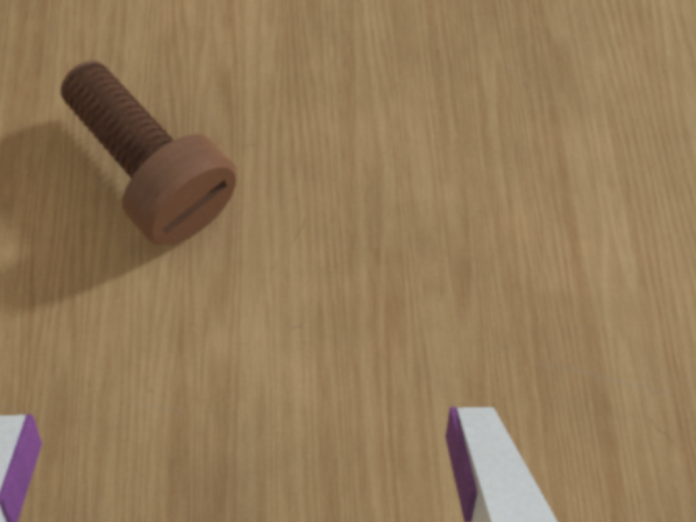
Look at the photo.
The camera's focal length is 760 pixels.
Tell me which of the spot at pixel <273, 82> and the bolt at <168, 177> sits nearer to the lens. the bolt at <168, 177>
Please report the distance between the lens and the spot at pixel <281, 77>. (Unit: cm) That's 28.4 centimetres.
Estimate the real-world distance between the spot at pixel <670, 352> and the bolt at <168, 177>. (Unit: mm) Somewhere around 164 millimetres.
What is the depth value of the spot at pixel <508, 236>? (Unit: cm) Maybe 26.0 centimetres.
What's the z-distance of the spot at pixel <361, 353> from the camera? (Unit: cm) Roughly 24.6 centimetres.
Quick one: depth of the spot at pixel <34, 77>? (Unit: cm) It's about 28.7 centimetres away.
